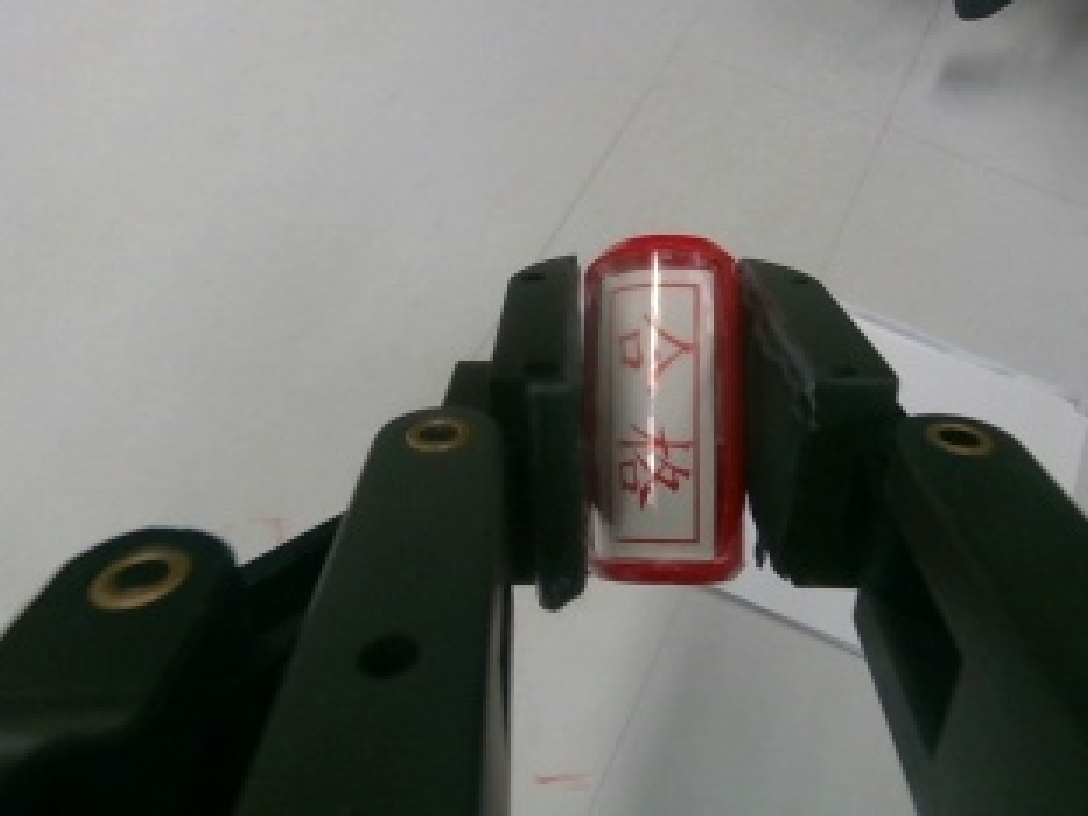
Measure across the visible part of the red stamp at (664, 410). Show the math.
Actual size ~ 4.8 cm
Opposite edges: (664, 236), (664, 583)
Size in pixels = 583 - 236 = 347 px
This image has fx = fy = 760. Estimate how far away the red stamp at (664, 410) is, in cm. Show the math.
Depth = focal length * actual size / size in pixels = 760 * 4.8 / 347 = 10.5 cm
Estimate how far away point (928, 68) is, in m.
0.315
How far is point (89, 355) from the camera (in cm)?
24.1
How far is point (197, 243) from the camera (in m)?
0.260
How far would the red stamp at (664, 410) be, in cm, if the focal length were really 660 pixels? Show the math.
Depth = focal length * actual size / size in pixels = 660 * 4.8 / 347 = 9.1 cm
